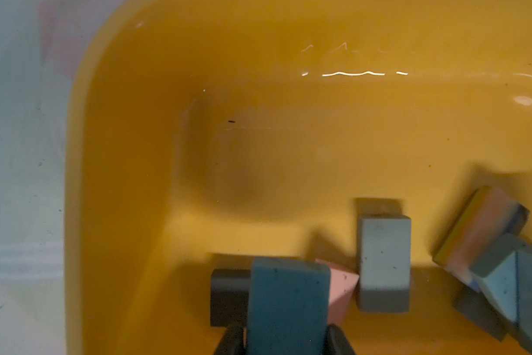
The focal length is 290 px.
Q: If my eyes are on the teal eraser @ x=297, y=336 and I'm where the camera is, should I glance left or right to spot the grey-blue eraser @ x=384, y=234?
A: right
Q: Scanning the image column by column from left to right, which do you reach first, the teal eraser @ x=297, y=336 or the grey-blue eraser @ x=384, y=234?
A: the teal eraser
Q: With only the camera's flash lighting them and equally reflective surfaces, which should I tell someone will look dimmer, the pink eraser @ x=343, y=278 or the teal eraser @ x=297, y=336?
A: the pink eraser
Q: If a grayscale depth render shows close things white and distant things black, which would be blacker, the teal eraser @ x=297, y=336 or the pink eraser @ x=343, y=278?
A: the pink eraser
